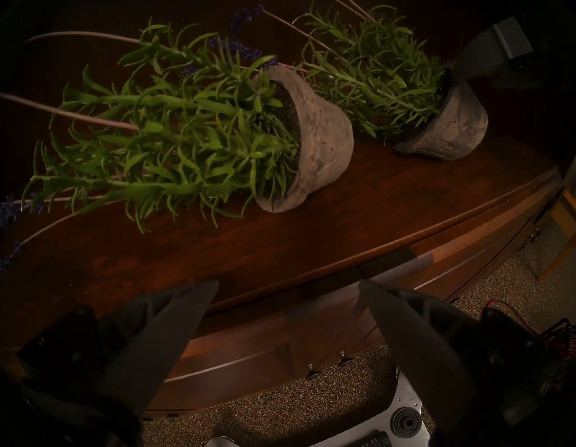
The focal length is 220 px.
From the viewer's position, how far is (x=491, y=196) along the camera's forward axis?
7.11 inches

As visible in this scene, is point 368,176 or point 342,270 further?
point 368,176

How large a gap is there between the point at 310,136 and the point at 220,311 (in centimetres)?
11.7

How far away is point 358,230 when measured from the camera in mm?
162

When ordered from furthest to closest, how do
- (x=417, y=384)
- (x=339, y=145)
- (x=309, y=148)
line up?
1. (x=339, y=145)
2. (x=309, y=148)
3. (x=417, y=384)

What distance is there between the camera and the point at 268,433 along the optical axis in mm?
599

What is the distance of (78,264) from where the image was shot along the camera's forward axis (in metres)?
0.15

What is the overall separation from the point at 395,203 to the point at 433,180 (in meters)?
0.06

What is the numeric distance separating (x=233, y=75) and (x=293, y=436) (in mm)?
901

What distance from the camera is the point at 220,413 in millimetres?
637

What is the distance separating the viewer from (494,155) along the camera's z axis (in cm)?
22.6

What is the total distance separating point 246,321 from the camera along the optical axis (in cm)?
13.1

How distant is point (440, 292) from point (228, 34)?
1.567 ft

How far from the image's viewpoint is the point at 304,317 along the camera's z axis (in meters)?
0.14

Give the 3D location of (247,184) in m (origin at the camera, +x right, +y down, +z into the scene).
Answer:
(-0.020, -0.021, 0.112)

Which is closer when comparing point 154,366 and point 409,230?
point 154,366

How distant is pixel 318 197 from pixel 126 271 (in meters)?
0.16

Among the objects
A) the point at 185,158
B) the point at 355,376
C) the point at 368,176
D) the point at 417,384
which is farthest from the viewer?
the point at 355,376

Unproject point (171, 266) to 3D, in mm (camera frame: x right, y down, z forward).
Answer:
(-81, 29, 148)

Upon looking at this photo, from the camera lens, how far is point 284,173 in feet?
0.43

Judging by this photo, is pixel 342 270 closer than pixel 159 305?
No

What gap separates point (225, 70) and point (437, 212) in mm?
183

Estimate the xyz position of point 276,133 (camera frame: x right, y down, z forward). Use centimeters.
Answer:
(-0.6, -5.1, 12.1)
